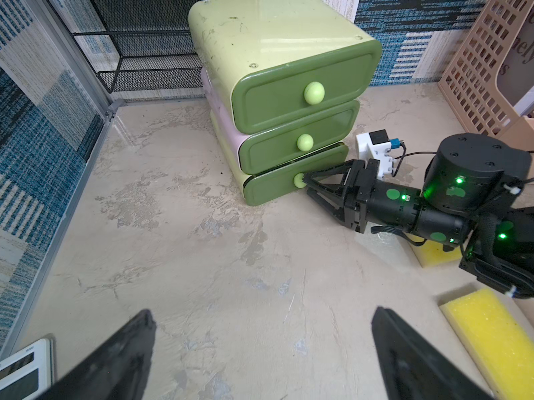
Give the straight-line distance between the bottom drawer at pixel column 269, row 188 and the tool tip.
roughly 291 mm
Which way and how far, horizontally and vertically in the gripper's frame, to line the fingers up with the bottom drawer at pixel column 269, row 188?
4 mm to the right, then 75 mm down
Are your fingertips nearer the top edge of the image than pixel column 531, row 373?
yes
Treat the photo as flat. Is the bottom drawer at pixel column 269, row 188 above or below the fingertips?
above
